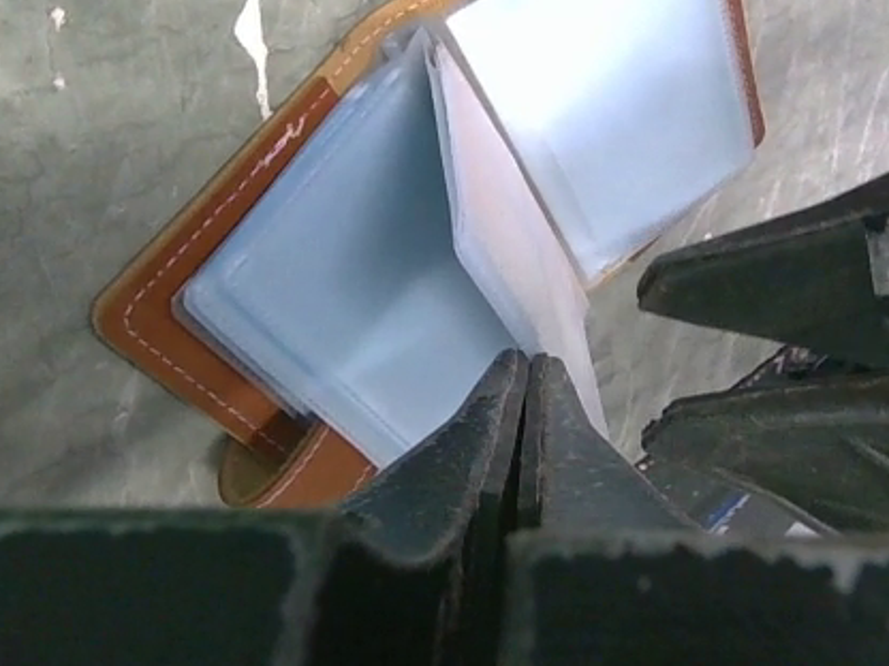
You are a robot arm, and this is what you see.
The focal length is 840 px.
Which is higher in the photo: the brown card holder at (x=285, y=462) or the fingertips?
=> The fingertips.
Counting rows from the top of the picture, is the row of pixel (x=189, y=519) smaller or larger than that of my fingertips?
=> Larger.
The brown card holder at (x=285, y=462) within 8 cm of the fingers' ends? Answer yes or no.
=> Yes.
